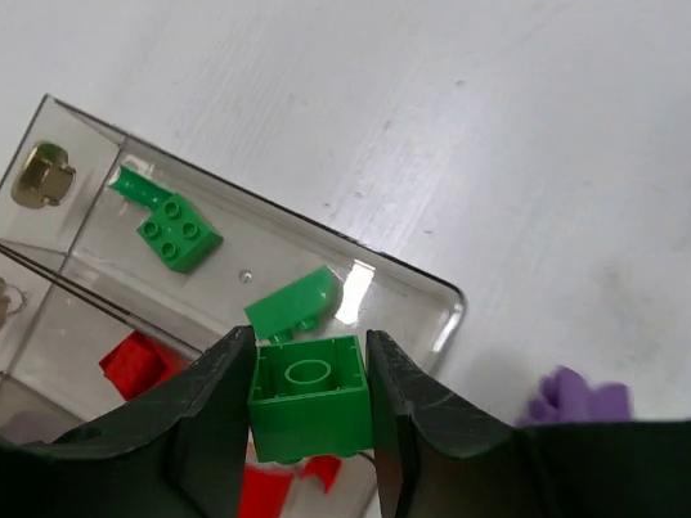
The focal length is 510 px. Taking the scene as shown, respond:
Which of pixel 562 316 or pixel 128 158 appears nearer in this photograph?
pixel 562 316

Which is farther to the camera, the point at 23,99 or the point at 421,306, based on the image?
the point at 23,99

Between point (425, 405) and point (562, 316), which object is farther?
point (562, 316)

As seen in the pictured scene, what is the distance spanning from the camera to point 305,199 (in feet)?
0.951

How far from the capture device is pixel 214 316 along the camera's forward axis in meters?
0.285

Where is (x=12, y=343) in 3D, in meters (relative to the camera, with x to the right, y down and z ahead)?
(-0.199, 0.050, 0.289)

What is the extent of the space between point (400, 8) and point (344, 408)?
256 mm

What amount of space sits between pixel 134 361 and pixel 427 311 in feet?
0.515

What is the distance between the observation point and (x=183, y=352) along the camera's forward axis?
0.223 metres

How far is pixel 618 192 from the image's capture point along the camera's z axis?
27.2 centimetres

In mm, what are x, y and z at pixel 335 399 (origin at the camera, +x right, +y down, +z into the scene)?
(-3, 35, 124)

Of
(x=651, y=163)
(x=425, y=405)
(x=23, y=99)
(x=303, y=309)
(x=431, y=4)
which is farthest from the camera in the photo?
(x=23, y=99)

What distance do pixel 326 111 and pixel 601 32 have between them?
0.516 feet

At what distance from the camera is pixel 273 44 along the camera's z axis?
1.005ft

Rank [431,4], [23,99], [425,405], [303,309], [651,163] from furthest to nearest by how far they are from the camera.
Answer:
[23,99] → [431,4] → [651,163] → [303,309] → [425,405]

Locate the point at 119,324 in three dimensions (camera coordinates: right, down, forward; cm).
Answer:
(-13.4, 3.9, 29.1)

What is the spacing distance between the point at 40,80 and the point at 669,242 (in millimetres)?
385

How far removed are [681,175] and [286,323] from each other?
0.723 ft

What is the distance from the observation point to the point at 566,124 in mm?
281

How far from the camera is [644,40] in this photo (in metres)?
0.283

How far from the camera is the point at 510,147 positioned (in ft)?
0.925

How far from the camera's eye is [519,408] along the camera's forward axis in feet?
0.859

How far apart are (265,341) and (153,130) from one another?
0.505 ft
